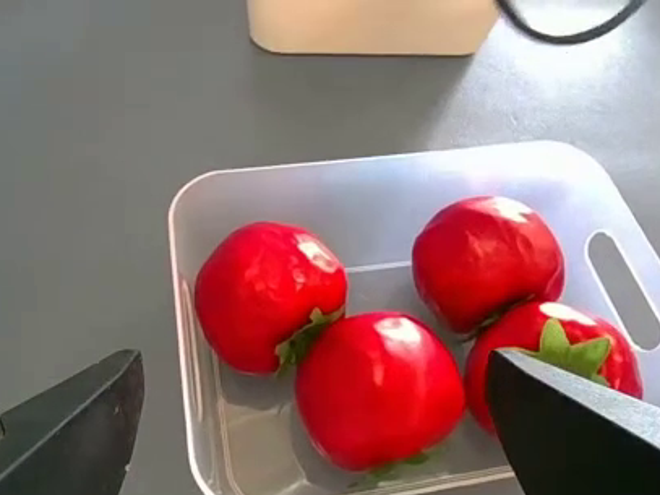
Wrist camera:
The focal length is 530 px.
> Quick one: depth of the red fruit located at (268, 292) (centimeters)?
Maybe 21.7 centimeters.
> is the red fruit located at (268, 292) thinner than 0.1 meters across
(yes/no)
yes
